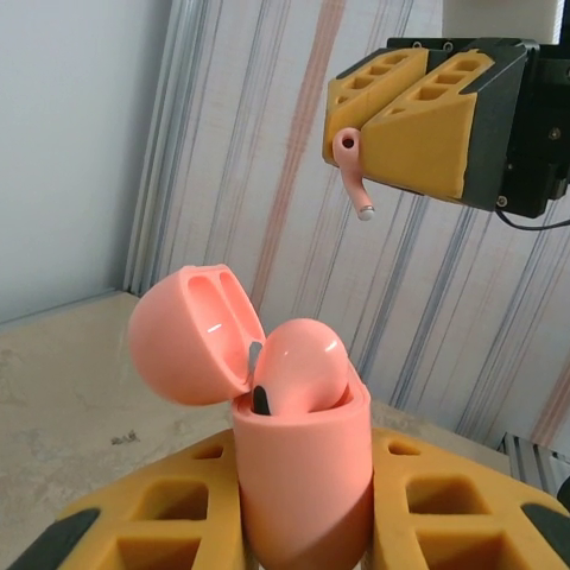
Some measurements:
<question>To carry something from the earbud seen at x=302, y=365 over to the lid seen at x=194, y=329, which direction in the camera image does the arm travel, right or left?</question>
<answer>Left.</answer>
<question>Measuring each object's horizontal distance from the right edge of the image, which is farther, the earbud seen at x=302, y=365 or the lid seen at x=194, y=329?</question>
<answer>The lid.</answer>
